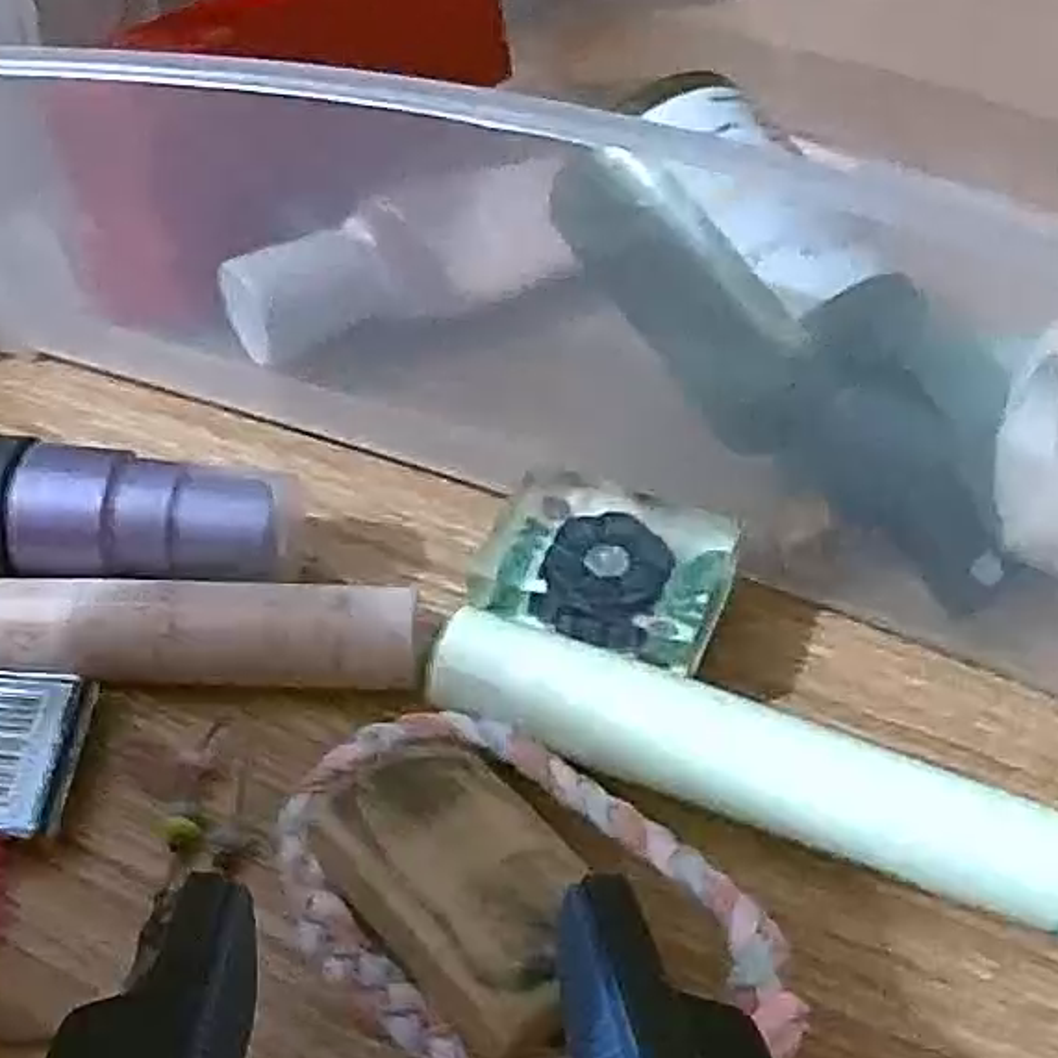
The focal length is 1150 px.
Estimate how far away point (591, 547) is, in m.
0.168
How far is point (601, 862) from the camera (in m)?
0.146
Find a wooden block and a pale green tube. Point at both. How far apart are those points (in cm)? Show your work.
Wooden block: pixel (441, 858), depth ≈ 13.9 cm
Pale green tube: pixel (762, 768), depth ≈ 14.0 cm
Difference in the image plane ≈ 4.2 cm
Depth difference = 14.0 − 13.9 = 0.1 cm
Straight-line distance = √(difference in the image plane² + depth difference²) = √(4.2² + 0.1²) = 4.2 cm
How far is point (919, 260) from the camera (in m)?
0.115
